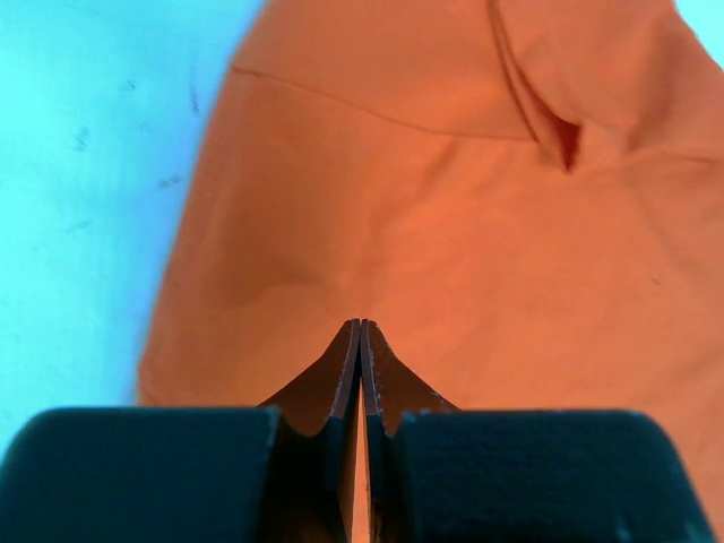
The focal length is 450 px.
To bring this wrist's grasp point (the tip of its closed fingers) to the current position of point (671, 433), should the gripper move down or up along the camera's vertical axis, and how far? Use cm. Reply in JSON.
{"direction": "down", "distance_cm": 6.8}

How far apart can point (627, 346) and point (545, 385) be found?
48 millimetres

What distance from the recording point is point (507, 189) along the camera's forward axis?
0.19 m

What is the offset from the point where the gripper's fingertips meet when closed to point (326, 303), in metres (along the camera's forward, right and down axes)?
(0.029, -0.014, -0.007)

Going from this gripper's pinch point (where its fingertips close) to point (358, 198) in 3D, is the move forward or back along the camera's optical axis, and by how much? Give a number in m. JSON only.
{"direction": "forward", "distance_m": 0.022}

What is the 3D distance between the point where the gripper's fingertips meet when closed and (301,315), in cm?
3.6

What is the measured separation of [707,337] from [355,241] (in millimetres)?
198

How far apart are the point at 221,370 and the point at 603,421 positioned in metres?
0.16

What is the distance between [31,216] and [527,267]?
192 mm

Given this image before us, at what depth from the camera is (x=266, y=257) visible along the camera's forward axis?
0.551ft

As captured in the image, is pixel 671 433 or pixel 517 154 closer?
pixel 517 154

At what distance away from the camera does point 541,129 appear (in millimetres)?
181

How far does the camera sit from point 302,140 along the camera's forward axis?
162 millimetres

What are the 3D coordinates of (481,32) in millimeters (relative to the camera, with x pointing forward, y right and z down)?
(168, 45, -94)

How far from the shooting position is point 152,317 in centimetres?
16.5

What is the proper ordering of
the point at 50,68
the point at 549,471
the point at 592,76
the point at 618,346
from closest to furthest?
the point at 549,471
the point at 50,68
the point at 592,76
the point at 618,346

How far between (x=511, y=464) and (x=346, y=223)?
0.15 m

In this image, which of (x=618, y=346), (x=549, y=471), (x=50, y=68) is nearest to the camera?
(x=549, y=471)

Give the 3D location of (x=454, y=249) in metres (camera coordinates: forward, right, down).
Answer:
(0.187, 0.038, -0.012)

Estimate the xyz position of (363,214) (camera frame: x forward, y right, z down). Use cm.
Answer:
(17.3, 0.0, -2.5)

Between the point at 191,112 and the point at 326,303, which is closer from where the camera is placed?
the point at 191,112

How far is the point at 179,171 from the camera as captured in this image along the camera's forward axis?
0.512 ft

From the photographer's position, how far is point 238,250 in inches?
6.50

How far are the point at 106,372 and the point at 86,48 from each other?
0.11 metres

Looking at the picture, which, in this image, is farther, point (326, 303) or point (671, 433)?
point (671, 433)

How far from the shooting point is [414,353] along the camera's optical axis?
194 mm

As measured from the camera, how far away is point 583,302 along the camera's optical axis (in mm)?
208
